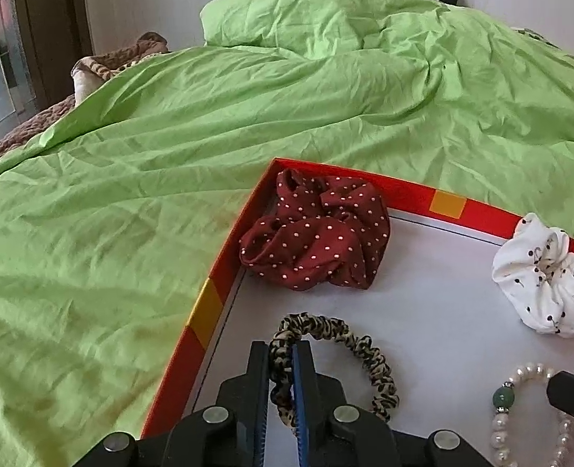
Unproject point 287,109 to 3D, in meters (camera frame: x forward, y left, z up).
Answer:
(0.320, -0.001, 0.130)

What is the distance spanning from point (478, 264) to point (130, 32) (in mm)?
1069

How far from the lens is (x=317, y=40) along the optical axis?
0.42 metres

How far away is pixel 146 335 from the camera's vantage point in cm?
14.3

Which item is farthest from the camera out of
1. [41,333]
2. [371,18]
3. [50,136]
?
[371,18]

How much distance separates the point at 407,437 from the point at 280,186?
0.463 ft

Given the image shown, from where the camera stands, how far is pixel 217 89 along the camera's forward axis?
344 millimetres

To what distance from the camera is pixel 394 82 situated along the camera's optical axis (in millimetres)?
364

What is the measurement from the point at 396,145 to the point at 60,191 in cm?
30.5

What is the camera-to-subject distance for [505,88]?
1.138 ft

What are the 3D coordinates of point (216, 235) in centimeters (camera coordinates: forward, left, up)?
(19.3, 4.3, -0.1)

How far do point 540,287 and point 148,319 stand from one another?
22.4cm

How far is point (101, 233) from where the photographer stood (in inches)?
7.03

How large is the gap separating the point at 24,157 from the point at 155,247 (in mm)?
218

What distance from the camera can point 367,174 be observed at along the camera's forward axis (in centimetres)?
20.9

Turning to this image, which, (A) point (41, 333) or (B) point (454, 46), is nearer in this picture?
(A) point (41, 333)

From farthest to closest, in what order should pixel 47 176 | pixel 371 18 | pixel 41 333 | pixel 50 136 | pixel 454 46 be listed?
1. pixel 371 18
2. pixel 454 46
3. pixel 50 136
4. pixel 47 176
5. pixel 41 333

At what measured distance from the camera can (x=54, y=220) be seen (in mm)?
177

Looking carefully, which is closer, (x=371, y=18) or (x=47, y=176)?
(x=47, y=176)

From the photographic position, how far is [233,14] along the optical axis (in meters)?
0.44

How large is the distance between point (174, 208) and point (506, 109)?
444mm

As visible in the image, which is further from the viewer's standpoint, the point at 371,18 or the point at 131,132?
the point at 371,18

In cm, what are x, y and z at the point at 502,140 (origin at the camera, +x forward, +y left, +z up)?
(35.7, -29.2, 13.5)
